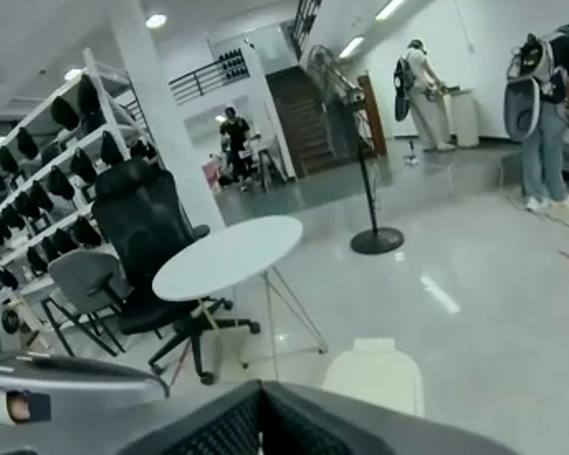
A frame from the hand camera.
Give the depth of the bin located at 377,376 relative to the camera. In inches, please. About 18.6 in from the camera.
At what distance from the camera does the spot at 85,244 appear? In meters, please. Depth: 1.492 m.
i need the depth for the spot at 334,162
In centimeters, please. I'd estimate 386.1 cm.
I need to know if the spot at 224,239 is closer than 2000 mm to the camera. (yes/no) yes
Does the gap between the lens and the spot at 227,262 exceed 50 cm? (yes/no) yes
